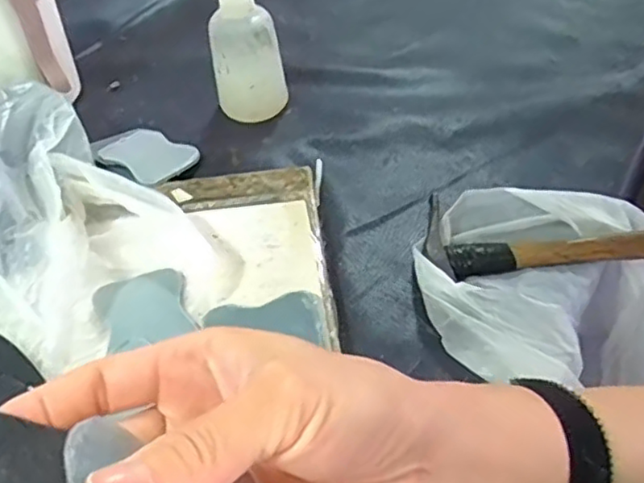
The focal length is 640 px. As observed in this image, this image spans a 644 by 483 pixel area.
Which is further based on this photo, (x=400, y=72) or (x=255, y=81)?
(x=400, y=72)

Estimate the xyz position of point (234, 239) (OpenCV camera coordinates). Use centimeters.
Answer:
(-6.5, -0.2, 48.9)

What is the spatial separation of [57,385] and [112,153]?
1.248ft

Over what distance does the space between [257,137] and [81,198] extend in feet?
0.535

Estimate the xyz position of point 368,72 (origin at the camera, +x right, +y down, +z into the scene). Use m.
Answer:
(0.047, -0.169, 0.639)

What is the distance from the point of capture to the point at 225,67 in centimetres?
56.7

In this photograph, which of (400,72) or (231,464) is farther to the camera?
(400,72)

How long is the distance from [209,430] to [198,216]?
348 millimetres

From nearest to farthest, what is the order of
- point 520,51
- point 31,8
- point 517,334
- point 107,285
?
point 517,334, point 107,285, point 31,8, point 520,51

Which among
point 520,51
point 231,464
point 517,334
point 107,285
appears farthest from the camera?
point 520,51

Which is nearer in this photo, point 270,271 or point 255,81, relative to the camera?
point 270,271

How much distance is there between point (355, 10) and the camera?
74.5cm

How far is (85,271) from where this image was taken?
0.448 meters

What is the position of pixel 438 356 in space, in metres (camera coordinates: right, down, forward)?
(0.078, 0.077, 0.428)

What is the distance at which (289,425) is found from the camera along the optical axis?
17.6 cm

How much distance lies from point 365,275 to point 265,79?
0.212m

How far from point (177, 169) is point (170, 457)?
40.8 cm

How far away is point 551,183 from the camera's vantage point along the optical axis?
527mm

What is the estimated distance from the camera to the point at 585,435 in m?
0.239

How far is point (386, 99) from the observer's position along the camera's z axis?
1.985 ft

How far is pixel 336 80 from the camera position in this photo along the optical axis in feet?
2.098

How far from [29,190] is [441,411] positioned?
0.390 meters

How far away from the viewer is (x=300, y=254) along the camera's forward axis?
475mm
